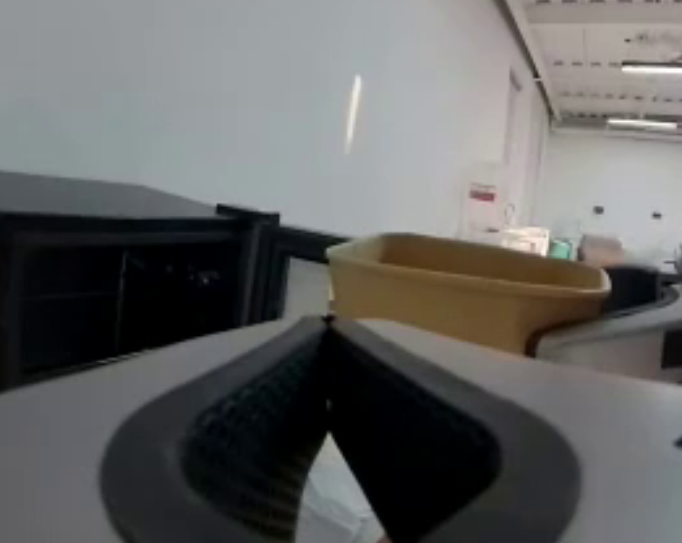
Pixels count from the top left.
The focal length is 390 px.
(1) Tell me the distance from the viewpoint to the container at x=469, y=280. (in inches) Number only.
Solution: 7.9
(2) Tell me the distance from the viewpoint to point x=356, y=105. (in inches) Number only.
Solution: 53.7
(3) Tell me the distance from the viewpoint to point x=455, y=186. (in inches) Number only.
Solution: 101.2
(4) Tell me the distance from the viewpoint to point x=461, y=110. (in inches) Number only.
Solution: 93.2
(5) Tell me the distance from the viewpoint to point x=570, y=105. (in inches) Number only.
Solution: 182.5
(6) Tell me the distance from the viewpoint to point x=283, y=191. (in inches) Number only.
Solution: 46.1
